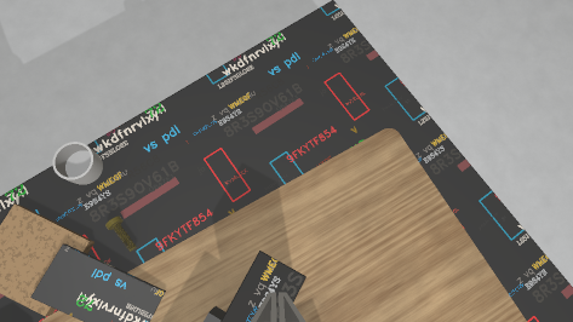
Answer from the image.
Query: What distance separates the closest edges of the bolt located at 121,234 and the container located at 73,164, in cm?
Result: 4.5
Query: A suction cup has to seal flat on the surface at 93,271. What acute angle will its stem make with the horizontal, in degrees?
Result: 81
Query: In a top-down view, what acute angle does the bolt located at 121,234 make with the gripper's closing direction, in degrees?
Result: 51
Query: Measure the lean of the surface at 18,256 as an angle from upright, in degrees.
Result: 90
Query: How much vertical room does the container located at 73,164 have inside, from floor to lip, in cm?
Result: 2.0
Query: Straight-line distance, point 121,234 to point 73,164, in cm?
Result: 8.7
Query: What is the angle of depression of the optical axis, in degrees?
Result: 74
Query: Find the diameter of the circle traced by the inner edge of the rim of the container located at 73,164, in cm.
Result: 3.2
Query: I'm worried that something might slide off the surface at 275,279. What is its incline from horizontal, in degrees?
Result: 0
